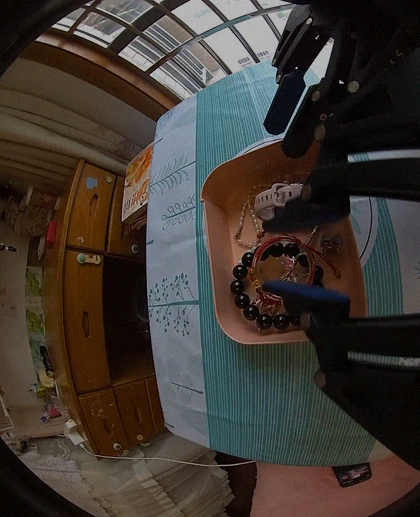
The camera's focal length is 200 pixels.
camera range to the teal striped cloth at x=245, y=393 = 7.7 inches.
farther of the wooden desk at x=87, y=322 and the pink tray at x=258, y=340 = The wooden desk.
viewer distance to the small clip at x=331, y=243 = 6.2 inches.
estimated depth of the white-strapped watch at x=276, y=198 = 5.7 inches.
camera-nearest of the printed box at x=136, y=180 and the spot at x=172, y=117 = The spot at x=172, y=117.
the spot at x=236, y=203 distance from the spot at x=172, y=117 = 11.7 inches.
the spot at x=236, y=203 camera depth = 9.0 inches.
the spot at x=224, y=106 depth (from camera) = 10.6 inches.
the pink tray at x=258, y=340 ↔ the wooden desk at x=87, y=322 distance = 24.4 inches.
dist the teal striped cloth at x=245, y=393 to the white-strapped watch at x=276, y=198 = 8.3 inches.
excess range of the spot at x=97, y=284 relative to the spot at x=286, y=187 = 17.5 inches.
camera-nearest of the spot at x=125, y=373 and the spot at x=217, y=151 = The spot at x=217, y=151.
